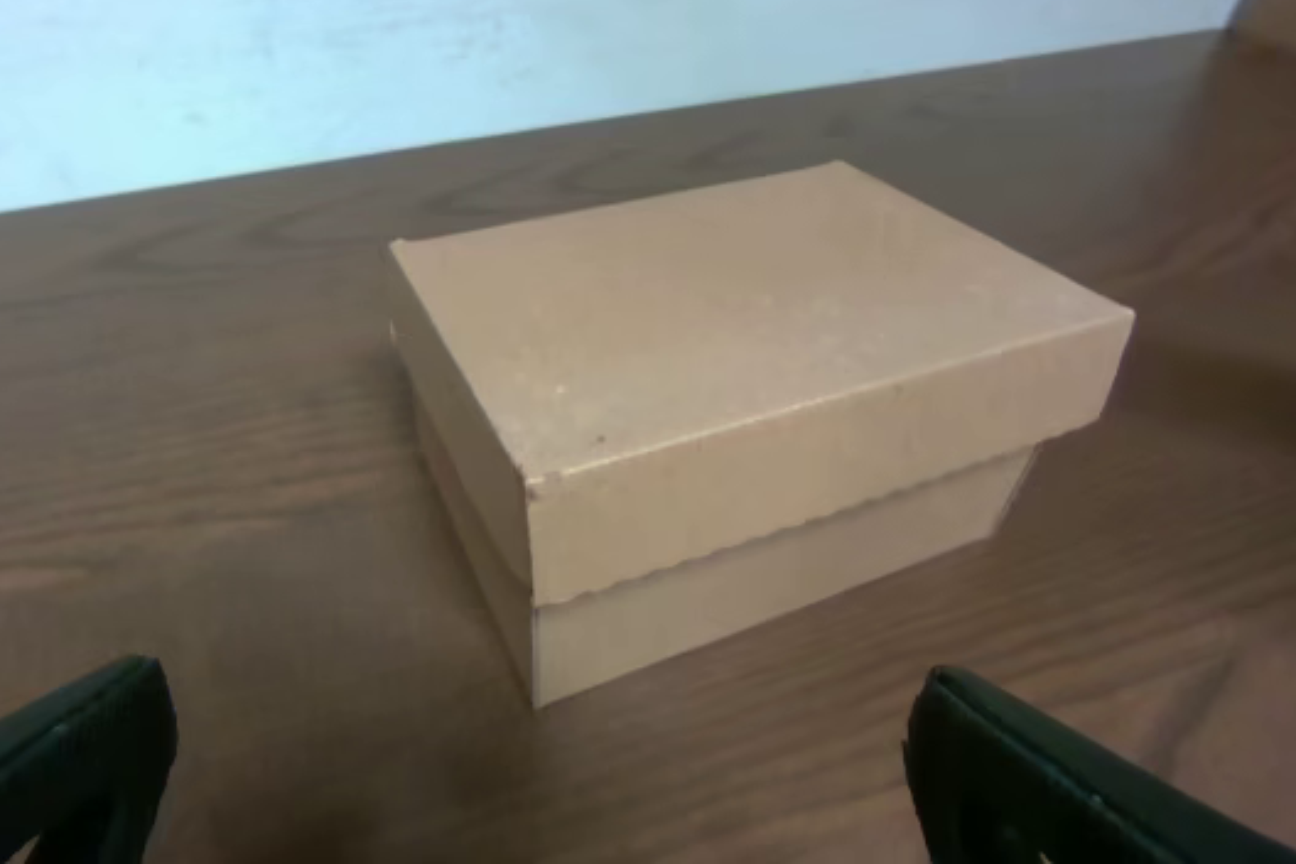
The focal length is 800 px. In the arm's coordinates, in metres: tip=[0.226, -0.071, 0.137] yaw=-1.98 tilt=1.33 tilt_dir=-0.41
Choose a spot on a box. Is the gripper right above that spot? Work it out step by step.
Box: pixel (752, 371)
Going straight down, the gripper lands: below the picture
Offset right in the picture ≈ 0.059 m
Offset up in the picture ≈ 0.127 m
Picture right, in the arm's axes = (cos(yaw), sin(yaw)) = (cos(-1.98), sin(-1.98)) = (-0.398, -0.917)
Picture up, in the arm's axes = (-sin(yaw), cos(yaw)) = (0.917, -0.398)
Move = offset right × picture right + offset up × picture up = 0.059 × (-0.398, -0.917) + 0.127 × (0.917, -0.398) = (0.093, -0.105) m
New position = tip + move = (0.226, -0.071) + (0.093, -0.105) = (0.319, -0.176) m
Length of the move = √(0.093² + (-0.105)²) = 0.140 m
Lined up (within 0.02 m)? 0.140 ≥ 0.02, so no
